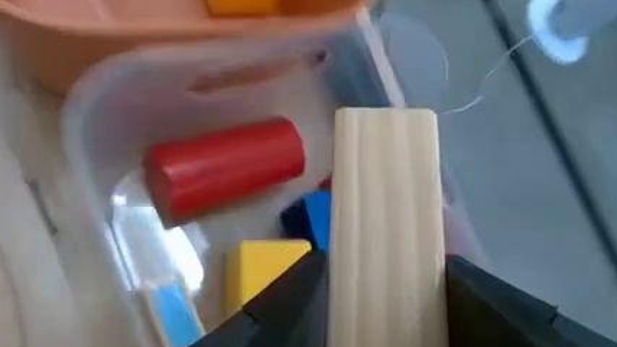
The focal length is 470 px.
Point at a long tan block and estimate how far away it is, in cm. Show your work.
Pixel: (382, 232)
Opposite edges: (330, 279), (444, 279)
Apparent span = 444 - 330 = 114 px
Actual span ~ 2.3 cm
Distance = focal length * actual span / apparent span = 470 * 2.3 / 114 = 9.5 cm
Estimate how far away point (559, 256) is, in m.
1.430
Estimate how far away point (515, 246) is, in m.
1.362
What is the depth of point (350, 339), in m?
0.089
